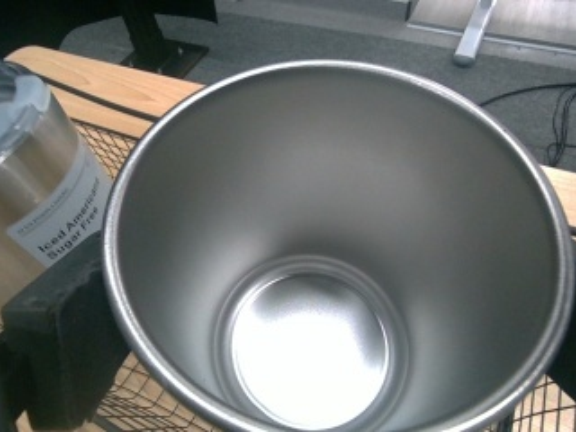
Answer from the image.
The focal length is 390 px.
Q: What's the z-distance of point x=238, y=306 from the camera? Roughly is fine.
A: 11 centimetres
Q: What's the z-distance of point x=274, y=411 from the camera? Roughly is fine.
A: 10 centimetres
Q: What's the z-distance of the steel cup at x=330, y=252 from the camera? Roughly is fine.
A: 12 centimetres
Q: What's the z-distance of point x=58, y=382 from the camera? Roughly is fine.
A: 6 centimetres
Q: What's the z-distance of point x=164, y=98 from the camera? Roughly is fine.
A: 41 centimetres
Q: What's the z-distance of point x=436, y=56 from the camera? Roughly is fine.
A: 143 centimetres
